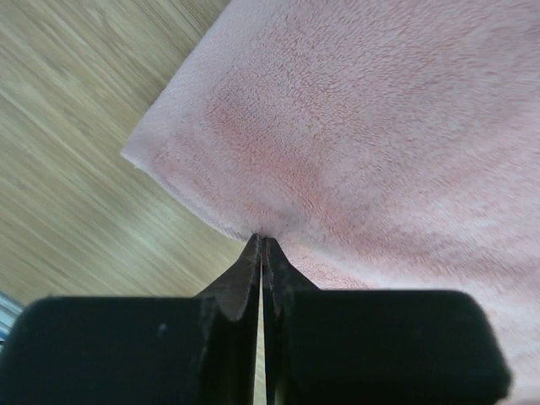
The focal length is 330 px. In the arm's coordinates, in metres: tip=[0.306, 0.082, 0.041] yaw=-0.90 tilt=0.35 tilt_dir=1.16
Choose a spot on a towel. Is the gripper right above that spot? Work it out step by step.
Towel: at (363, 132)
Where the gripper would land: (271, 215)
Offset right in the picture ~ 0.038 m
Offset up in the picture ~ 0.048 m
Picture right, in the arm's axes = (cos(yaw), sin(yaw)) = (cos(-0.90), sin(-0.90)) = (0.622, -0.783)
Picture up, in the arm's axes = (-sin(yaw), cos(yaw)) = (0.783, 0.622)
Move = offset right * picture right + offset up * picture up = 0.038 * (0.622, -0.783) + 0.048 * (0.783, 0.622) = (0.061, 0.000) m
New position = tip + move = (0.306, 0.082) + (0.061, 0.000) = (0.367, 0.082) m
Length of the move = sqrt(0.061**2 + 0.000**2) = 0.061 m
Lined up (within 0.02 m)? 0.061 >= 0.02, so no
